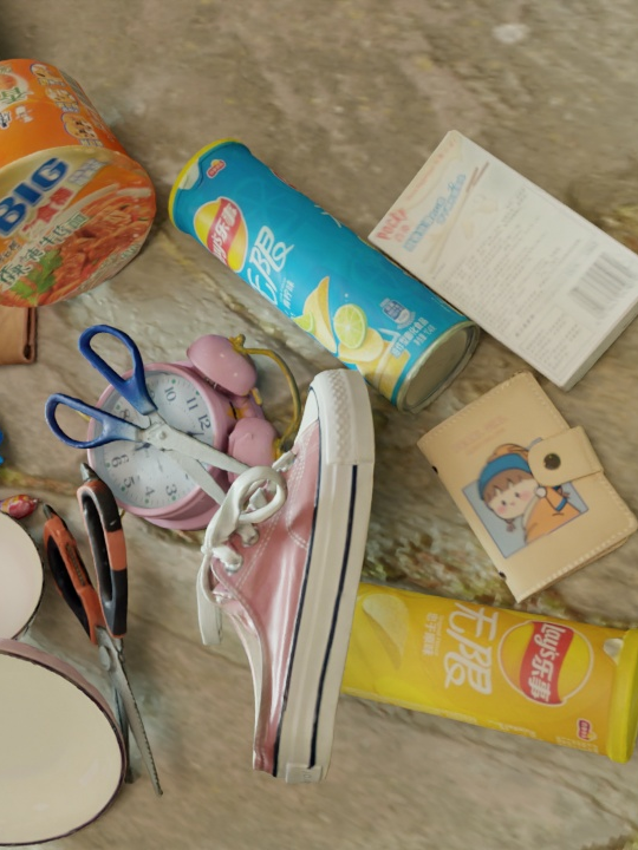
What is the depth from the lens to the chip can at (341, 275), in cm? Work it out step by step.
Edges: (185, 164), (453, 379)
Physical size parallel to the image plane ≈ 21.8 cm
Size in pixels = √((453 − 185)² + (379 − 164)²) = 344 px
Focal length ≈ 1080 px
Depth = focal length × physical size ÷ size in pixels = 1080 × 21.8 ÷ 344 = 68.4 cm
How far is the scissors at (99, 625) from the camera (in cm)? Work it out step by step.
Edges: (95, 473), (156, 794)
Physical size parallel to the image plane ≈ 22.0 cm
Size in pixels = √((156 − 95)² + (794 − 473)²) = 327 px
Depth = focal length × physical size ÷ size in pixels = 1080 × 22.0 ÷ 327 = 72.7 cm
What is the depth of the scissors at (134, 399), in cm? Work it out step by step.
Edges: (46, 403), (225, 492)
Physical size parallel to the image plane ≈ 12.8 cm
Size in pixels = √((225 − 46)² + (492 − 403)²) = 200 px
Depth = focal length × physical size ÷ size in pixels = 1080 × 12.8 ÷ 200 = 69.1 cm
